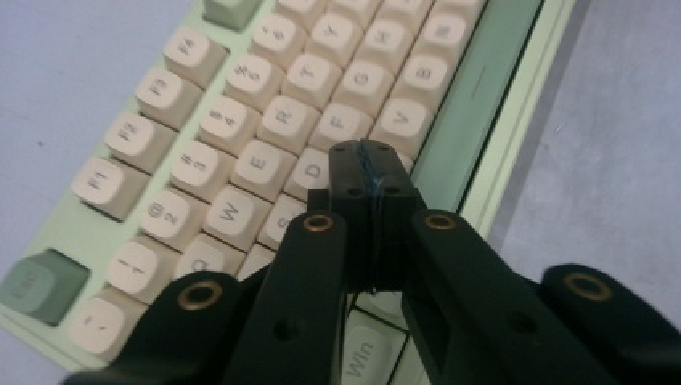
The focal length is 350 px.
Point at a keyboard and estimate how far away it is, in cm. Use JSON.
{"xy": [281, 76], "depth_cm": 12.7}
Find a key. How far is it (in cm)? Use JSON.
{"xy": [106, 185], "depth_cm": 11.5}
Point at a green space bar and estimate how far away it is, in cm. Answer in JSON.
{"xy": [464, 122], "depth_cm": 11.3}
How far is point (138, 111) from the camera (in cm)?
12.8
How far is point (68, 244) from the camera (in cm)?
12.0
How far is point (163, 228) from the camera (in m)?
0.110
